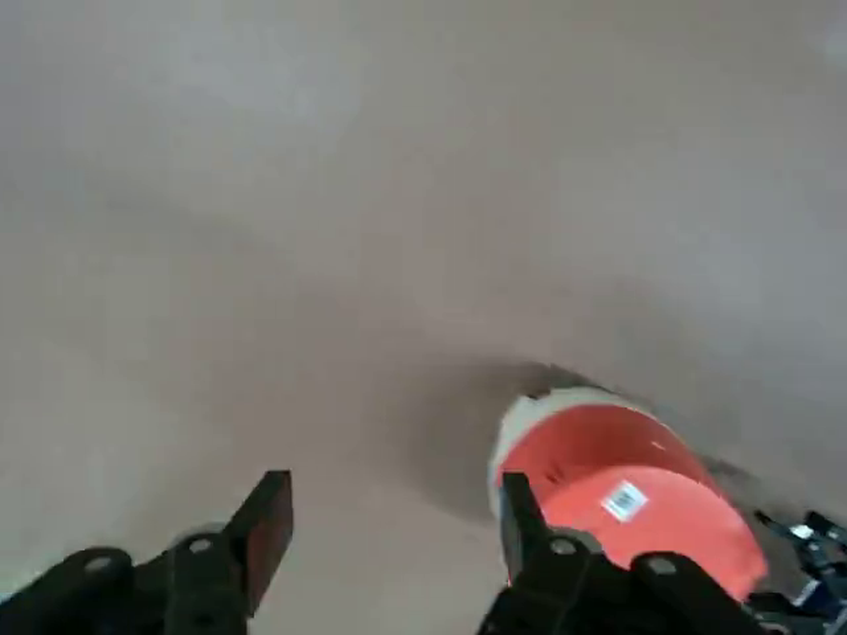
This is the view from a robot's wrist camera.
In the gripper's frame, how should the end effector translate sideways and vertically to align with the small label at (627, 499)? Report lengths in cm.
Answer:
Right 15.0 cm, down 10.1 cm
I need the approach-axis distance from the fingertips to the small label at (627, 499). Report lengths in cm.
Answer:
Around 20.3 cm
